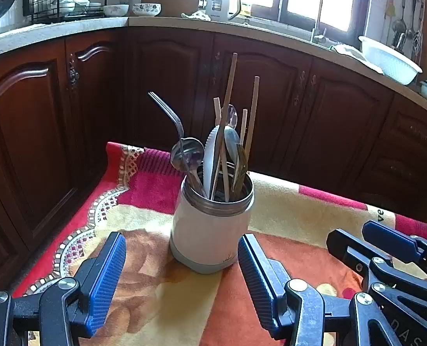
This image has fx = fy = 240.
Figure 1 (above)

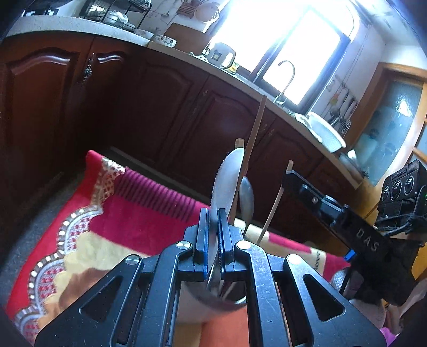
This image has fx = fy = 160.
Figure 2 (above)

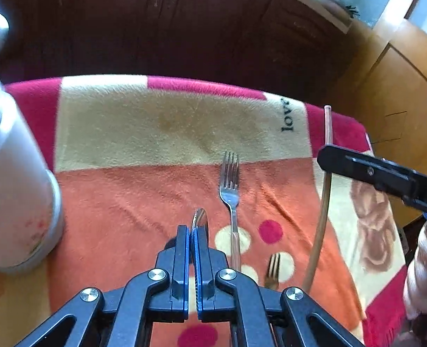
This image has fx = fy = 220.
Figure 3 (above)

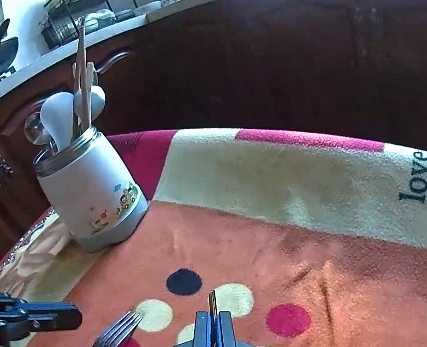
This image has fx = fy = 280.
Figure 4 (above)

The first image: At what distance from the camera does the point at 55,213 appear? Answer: 78.7 cm
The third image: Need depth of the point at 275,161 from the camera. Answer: 27.9 cm
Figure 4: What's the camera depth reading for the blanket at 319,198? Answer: 25.3 cm
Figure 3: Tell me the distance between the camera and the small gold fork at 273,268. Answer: 20.2 cm
